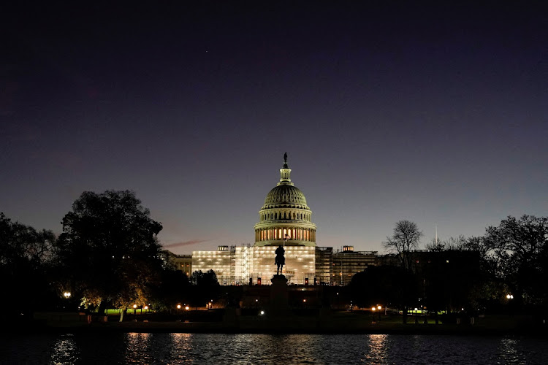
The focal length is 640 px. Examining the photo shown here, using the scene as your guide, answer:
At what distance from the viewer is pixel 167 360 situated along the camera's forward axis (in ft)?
121

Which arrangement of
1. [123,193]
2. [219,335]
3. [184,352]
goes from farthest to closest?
1. [123,193]
2. [219,335]
3. [184,352]

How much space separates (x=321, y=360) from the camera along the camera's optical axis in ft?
122

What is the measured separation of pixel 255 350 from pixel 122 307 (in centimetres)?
2750

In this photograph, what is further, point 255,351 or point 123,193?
point 123,193

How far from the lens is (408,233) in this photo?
75.6 metres

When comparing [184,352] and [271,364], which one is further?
[184,352]

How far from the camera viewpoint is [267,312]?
6981cm

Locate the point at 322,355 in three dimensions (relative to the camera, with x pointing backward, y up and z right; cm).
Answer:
(-3938, -1062, 297)

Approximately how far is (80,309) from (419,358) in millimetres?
49229

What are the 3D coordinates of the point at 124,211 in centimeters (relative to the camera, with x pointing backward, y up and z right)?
(-6700, -300, -1556)

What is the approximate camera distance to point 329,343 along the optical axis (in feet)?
157

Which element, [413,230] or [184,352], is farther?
[413,230]

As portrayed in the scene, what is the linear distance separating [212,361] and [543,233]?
137 feet

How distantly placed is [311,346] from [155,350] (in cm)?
1095

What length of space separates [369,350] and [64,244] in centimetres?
3541

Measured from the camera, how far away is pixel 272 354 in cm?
3997

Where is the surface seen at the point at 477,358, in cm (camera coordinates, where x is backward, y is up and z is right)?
(-3828, -1050, 1211)

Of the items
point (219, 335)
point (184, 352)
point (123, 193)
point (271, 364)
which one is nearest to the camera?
point (271, 364)

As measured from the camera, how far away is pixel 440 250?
76688 mm

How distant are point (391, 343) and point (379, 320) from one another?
24.1m

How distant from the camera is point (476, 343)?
47.5 meters

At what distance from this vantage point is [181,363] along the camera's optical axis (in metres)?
35.3
